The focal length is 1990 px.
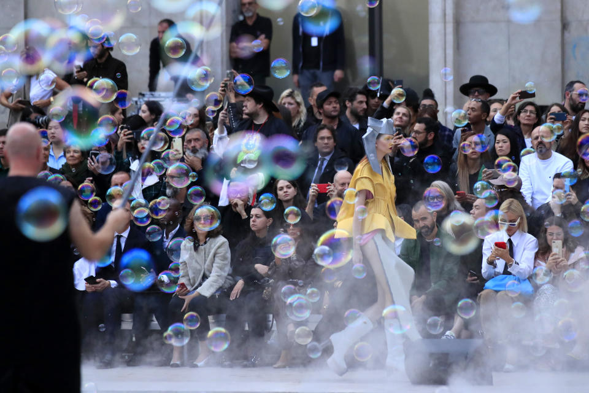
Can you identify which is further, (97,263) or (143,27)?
(143,27)

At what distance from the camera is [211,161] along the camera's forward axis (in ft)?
67.4

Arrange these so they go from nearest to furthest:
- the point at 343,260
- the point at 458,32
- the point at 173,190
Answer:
the point at 343,260, the point at 173,190, the point at 458,32

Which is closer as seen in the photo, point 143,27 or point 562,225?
point 562,225

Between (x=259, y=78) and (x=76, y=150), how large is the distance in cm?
593

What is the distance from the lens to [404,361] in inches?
618

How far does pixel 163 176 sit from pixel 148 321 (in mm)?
2495

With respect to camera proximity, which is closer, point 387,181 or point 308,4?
point 387,181

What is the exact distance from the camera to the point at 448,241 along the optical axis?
18.0 meters

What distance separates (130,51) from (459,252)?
16.0ft

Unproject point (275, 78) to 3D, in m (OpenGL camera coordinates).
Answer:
(-0.28, 1.70, -28.78)

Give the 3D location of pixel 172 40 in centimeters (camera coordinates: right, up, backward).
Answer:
(-134, 170, -2175)

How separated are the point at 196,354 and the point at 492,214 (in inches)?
131

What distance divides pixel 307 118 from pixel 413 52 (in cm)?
661

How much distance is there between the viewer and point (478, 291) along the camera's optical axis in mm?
17672

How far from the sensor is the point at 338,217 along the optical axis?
17.1m

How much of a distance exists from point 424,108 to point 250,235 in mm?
3215

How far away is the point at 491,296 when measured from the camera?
17.2 meters

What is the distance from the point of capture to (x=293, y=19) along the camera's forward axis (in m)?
27.6

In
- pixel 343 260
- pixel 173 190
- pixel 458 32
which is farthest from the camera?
pixel 458 32

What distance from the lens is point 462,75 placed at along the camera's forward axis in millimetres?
26969

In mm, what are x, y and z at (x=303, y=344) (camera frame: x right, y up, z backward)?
(79, -1316, -17641)

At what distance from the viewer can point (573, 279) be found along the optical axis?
1669 centimetres
